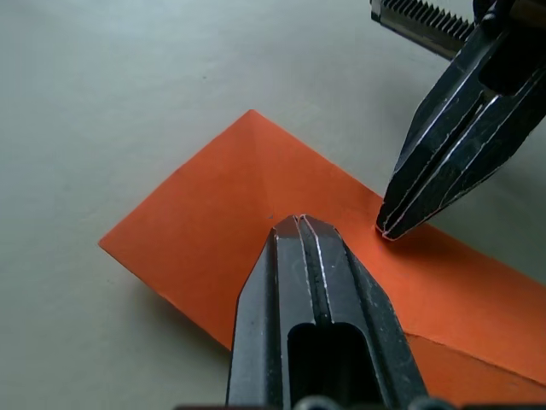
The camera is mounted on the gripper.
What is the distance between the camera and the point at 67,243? 9.7 centimetres.
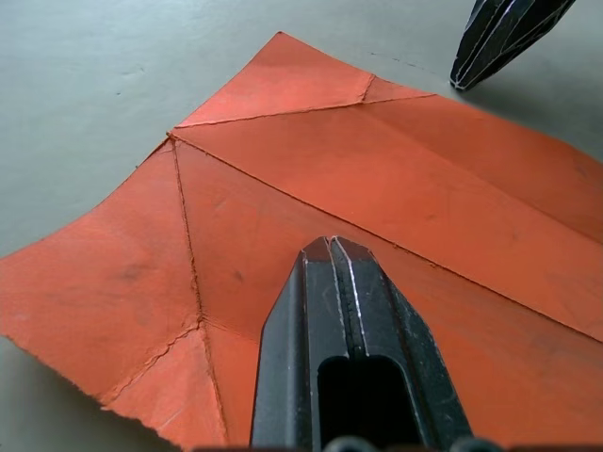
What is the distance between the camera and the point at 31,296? 8.0 centimetres.
